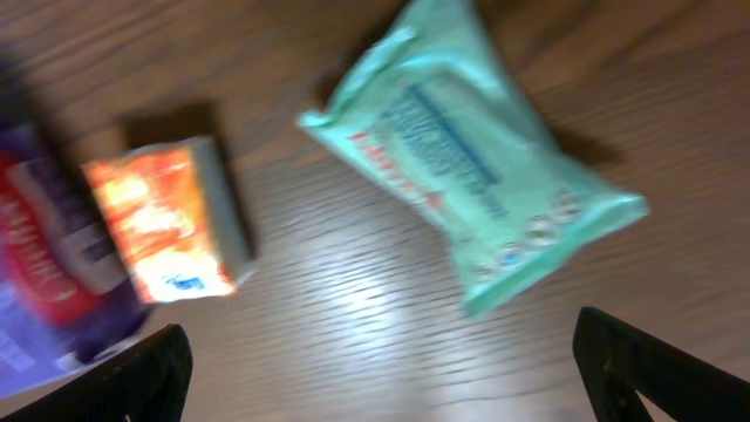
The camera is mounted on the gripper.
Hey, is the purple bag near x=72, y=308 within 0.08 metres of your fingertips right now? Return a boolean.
False

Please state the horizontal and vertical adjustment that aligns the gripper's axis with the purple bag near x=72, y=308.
Left 0.145 metres, down 0.048 metres

